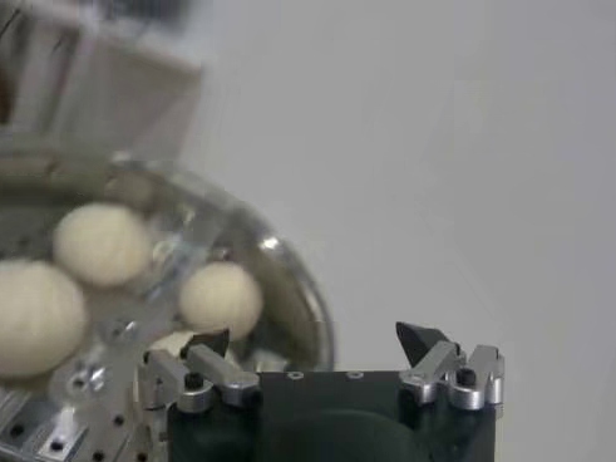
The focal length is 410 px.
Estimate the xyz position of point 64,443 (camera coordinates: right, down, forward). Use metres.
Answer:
(-0.137, 0.119, 0.224)

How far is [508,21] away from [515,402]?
1.398ft

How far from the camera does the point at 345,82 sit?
63.6 cm

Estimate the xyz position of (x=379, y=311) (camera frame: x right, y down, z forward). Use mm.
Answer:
(94, 107, 549)

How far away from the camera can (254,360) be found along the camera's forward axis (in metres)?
0.35

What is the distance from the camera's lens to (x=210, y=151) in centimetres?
83.9

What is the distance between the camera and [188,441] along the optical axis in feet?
0.42

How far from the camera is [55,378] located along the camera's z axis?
0.25 meters

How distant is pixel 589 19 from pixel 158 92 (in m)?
0.87

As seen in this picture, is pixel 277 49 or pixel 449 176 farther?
pixel 277 49

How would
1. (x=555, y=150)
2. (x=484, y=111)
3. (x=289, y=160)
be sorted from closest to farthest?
(x=555, y=150) < (x=484, y=111) < (x=289, y=160)

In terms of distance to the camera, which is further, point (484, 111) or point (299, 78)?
point (299, 78)

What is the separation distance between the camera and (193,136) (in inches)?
34.66

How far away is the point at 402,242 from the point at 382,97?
0.692 ft

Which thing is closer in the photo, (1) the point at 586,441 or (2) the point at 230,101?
(1) the point at 586,441

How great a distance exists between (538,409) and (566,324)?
9.1cm

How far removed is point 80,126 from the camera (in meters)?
1.30

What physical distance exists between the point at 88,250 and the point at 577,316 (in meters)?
0.45

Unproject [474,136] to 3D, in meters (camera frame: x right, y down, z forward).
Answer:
(0.199, -0.113, 0.499)

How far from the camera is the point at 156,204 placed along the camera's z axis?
40.6cm

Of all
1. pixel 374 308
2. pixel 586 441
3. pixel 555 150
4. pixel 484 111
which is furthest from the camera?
pixel 374 308

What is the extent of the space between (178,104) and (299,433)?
0.92m

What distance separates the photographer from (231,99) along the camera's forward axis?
810 mm
